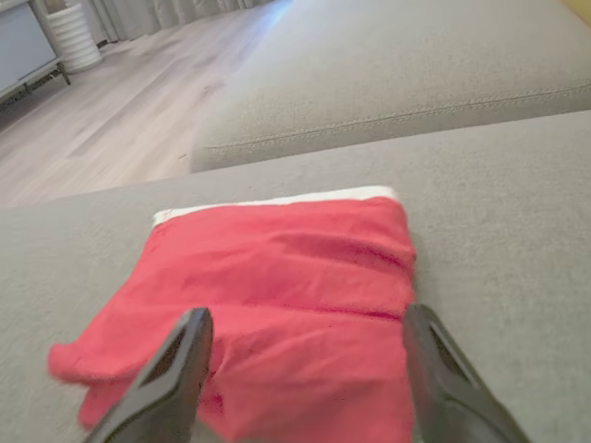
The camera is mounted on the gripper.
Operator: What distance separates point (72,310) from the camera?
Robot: Roughly 303 mm from the viewpoint.
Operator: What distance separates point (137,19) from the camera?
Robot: Roughly 3809 mm from the viewpoint.
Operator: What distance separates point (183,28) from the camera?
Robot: Roughly 3584 mm from the viewpoint.
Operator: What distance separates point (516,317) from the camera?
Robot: Roughly 214 mm from the viewpoint.
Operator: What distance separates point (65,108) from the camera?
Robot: Roughly 2539 mm from the viewpoint.
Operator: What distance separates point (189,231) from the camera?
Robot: Roughly 262 mm from the viewpoint.
